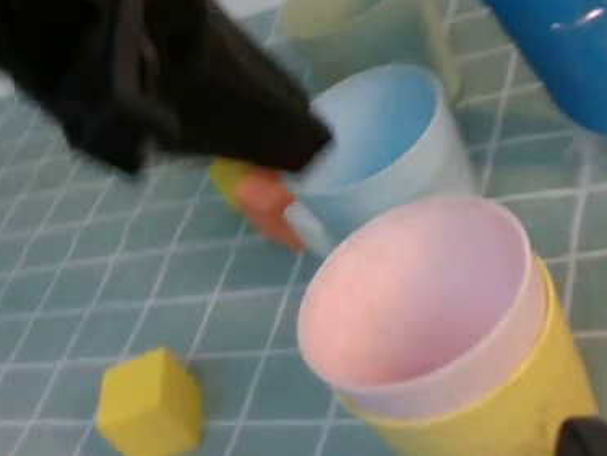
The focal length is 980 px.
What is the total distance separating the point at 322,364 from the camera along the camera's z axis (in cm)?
31.2

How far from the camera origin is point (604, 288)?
0.417m

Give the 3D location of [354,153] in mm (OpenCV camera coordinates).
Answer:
(24, -35, 458)

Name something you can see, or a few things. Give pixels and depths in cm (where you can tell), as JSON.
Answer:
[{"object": "yellow cup", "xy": [495, 450], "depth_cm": 31.3}, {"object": "sage green cup", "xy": [365, 10]}]

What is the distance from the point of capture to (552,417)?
0.318 meters

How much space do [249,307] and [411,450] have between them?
0.210 meters

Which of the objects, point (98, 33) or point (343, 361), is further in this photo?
point (343, 361)

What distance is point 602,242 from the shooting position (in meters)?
0.434

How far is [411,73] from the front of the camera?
0.432m

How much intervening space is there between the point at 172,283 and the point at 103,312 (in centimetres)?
5.0

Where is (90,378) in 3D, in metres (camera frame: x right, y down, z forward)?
(-0.119, 0.085, 0.543)

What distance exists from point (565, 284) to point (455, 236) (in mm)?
117

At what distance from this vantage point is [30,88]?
267mm

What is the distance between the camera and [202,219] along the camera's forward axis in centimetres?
59.6

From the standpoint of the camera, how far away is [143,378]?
0.456 m

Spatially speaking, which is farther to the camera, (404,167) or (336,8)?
(336,8)

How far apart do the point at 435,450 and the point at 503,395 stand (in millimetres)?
32

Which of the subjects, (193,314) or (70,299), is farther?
(70,299)
